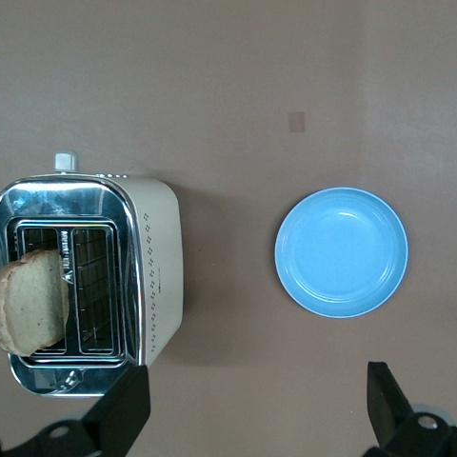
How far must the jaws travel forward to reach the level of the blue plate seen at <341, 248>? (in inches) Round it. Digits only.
16
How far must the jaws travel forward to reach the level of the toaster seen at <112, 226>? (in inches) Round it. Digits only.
9
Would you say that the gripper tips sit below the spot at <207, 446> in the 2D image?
no
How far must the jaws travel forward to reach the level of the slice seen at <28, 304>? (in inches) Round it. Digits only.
8
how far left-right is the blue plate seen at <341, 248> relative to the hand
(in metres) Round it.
right 0.10
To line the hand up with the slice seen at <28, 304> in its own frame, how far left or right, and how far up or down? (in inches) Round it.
left 10; down 1
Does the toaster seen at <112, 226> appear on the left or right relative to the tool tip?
left
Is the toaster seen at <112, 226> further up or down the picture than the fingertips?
up
